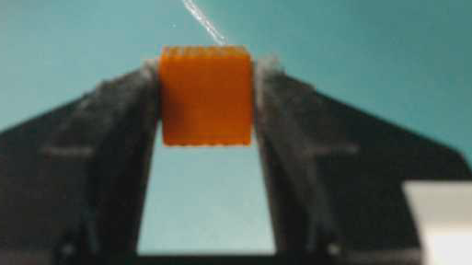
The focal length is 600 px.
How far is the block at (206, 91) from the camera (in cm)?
15.8
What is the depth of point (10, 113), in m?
0.35
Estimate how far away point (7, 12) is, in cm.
35.8
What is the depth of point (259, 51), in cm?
36.1
